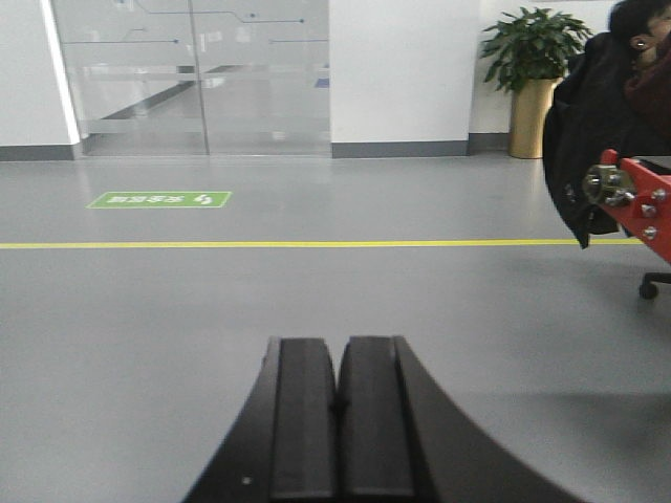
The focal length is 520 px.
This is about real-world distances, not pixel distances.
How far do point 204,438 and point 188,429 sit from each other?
60mm

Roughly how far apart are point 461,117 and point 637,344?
221.7cm

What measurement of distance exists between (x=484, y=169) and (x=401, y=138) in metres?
0.624

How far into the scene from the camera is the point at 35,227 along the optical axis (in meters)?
2.579

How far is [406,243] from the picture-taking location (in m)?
2.313

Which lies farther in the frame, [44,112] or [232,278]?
[44,112]

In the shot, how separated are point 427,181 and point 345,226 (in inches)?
32.58

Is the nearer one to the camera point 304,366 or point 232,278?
point 304,366

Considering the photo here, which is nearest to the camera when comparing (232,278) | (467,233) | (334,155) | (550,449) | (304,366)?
(304,366)

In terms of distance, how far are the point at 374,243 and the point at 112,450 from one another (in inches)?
53.42

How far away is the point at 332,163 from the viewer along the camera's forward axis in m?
3.507

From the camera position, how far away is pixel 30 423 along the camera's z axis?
1362 millimetres

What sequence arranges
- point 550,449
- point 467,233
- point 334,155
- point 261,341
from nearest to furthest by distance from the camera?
point 550,449 < point 261,341 < point 467,233 < point 334,155

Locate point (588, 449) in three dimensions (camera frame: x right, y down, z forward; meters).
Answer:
(0.600, 0.507, 1.244)

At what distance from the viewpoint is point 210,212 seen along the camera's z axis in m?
2.720

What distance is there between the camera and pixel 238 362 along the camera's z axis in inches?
61.92

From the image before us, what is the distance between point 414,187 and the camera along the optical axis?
3010 millimetres

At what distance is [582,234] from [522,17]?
1932 millimetres

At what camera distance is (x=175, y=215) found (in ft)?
8.857

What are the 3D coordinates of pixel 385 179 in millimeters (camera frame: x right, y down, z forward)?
(308, -334, 3166)

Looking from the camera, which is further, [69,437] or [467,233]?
[467,233]

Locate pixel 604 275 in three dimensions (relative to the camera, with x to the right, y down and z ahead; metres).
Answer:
(1.033, 0.155, 2.015)

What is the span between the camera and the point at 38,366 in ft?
5.184
